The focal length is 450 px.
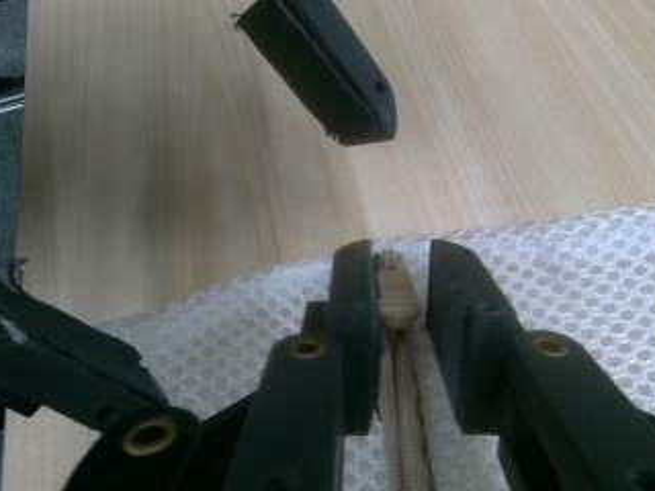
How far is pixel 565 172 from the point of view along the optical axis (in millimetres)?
125

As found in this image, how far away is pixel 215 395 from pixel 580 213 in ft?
0.351

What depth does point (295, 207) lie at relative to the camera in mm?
137

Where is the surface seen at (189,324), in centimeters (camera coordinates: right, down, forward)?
(-3.8, 2.2, 12.6)

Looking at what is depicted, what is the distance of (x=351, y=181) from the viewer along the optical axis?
0.448 feet

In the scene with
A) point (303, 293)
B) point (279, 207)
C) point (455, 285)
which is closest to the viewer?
point (455, 285)

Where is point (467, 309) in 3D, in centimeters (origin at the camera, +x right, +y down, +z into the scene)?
(2.1, 1.0, 6.6)

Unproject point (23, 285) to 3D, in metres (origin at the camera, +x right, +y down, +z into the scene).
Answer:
(-0.092, 0.012, 0.142)

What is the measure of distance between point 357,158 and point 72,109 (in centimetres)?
10.7

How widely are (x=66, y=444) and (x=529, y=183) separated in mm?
147

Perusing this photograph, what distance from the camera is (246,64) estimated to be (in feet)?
0.529

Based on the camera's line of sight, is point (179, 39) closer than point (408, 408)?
No

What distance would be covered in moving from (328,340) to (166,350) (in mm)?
74

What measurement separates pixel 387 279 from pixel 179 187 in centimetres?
8.3

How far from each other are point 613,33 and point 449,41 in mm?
53

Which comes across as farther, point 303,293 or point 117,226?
point 117,226

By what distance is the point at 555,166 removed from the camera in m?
0.126

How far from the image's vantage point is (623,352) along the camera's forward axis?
0.352ft

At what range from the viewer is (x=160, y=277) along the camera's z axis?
0.137m

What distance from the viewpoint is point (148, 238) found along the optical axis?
0.466 ft

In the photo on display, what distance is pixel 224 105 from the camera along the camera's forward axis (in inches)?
6.13

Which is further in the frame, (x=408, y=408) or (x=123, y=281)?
(x=123, y=281)

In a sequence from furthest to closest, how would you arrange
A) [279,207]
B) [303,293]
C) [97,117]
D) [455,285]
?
[97,117] > [279,207] > [303,293] > [455,285]
